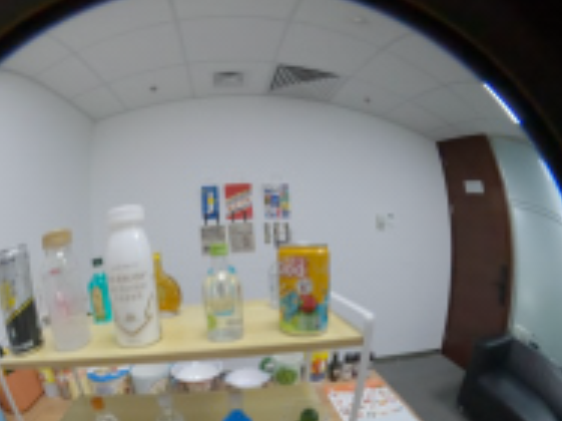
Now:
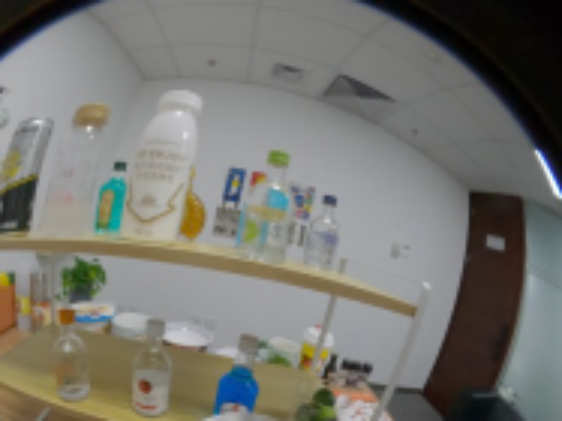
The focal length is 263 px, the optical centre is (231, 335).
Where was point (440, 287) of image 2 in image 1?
[431, 246]
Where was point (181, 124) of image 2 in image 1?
[134, 243]
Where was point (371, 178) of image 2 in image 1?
[338, 159]
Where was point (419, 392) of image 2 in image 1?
[437, 351]
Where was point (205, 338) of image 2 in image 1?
[215, 367]
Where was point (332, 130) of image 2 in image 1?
[287, 122]
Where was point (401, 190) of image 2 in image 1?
[370, 162]
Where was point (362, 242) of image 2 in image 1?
[345, 224]
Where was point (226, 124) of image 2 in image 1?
[186, 145]
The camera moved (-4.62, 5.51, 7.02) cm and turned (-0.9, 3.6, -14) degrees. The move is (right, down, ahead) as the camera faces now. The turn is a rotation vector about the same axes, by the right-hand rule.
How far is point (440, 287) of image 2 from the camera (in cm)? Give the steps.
Match in image 1: (431, 246)
Lens distortion: too large to triangulate
Depth by eye ≈ 201.5 cm
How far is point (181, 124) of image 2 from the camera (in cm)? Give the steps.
Match in image 1: (134, 243)
Lens distortion: too large to triangulate
Depth by eye ≈ 15.7 cm
